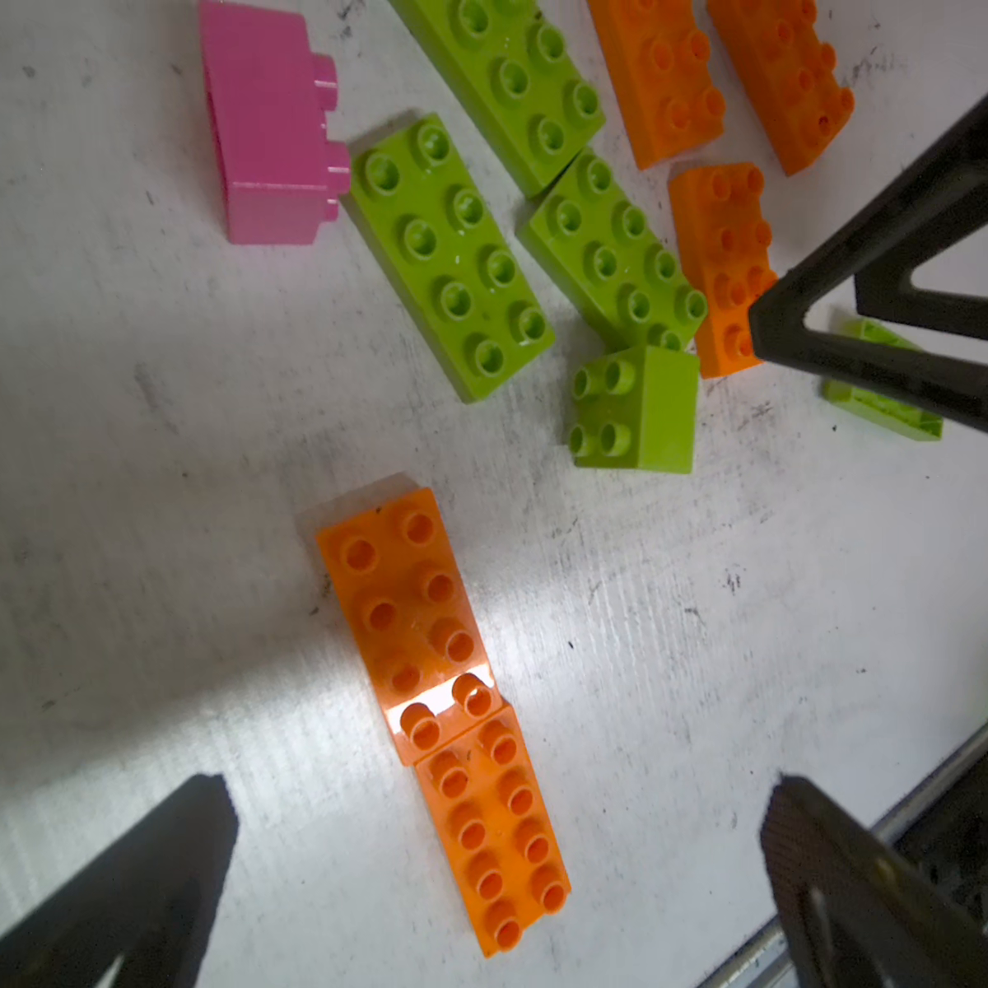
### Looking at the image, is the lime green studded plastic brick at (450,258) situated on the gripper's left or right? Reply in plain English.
The lime green studded plastic brick at (450,258) lies to the gripper's left.

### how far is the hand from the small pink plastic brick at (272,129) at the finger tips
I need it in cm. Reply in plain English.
The gap from the gripper tips to the small pink plastic brick at (272,129) is around 12.4 cm.

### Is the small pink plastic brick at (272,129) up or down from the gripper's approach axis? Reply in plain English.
To aim directly at the small pink plastic brick at (272,129), the end effector must shift, in its own frame, up.

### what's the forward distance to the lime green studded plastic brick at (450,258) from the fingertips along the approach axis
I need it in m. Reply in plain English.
Looking down the gripper's axis, the fingertips are behind the lime green studded plastic brick at (450,258) by 0.092 m.

